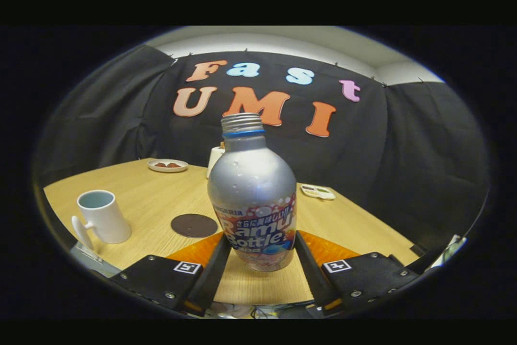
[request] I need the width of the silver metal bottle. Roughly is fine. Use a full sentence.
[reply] The physical width of the silver metal bottle comes out to 60mm.
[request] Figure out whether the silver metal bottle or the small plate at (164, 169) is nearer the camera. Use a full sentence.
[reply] In the comparison between the small plate at (164, 169) and the silver metal bottle, the closer to the camera is the silver metal bottle.
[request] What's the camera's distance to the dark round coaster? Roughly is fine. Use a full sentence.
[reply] The depth at the dark round coaster is 255mm.
